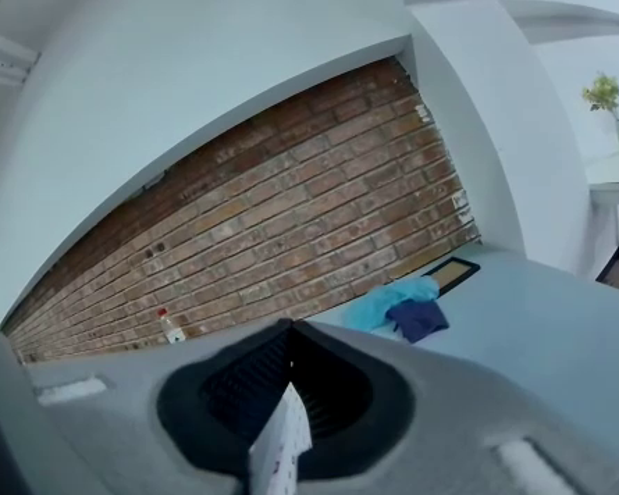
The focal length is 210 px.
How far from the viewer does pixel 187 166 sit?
616 millimetres

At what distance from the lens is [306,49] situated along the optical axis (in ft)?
1.35

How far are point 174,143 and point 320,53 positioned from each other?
47.6 cm

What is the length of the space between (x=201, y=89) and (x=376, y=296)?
0.75 m

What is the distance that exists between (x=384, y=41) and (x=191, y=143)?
0.63 m

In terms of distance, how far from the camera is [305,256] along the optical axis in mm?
672

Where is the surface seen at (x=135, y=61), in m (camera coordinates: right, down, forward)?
(-0.590, -0.620, 0.404)

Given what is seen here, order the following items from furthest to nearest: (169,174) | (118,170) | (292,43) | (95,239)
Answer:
(95,239)
(169,174)
(118,170)
(292,43)

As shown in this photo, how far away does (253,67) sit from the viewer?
0.42 metres

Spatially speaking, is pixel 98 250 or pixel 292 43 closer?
pixel 292 43

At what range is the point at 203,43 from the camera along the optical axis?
1.315ft

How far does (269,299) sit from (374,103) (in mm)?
732

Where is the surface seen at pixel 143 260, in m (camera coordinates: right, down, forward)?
(-0.654, 0.072, 0.698)

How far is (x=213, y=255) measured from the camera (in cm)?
68.1

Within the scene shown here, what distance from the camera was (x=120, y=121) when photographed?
45.4 cm

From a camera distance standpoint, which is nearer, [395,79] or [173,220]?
[395,79]

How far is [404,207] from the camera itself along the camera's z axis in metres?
0.63

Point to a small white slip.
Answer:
(276,465)
